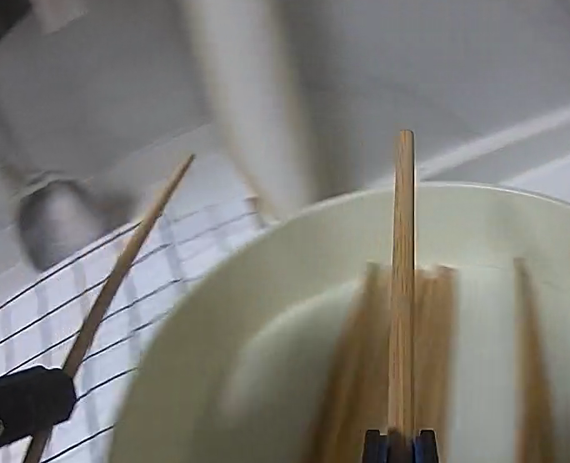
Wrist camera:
(1) Is point (324, 433) more distant from the camera than 40cm? Answer in JSON.
Solution: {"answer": false}
(2) Is point (284, 335) more distant from the camera than 15cm? Answer in JSON.
Solution: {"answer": true}
(3) Is point (185, 270) more distant from the camera than 60cm? Answer in JSON.
Solution: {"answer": false}
(4) Is point (165, 321) more distant from the camera than 50cm? Answer in JSON.
Solution: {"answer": false}
(5) Is point (185, 224) more distant from the camera than 80cm? Answer in JSON.
Solution: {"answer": false}
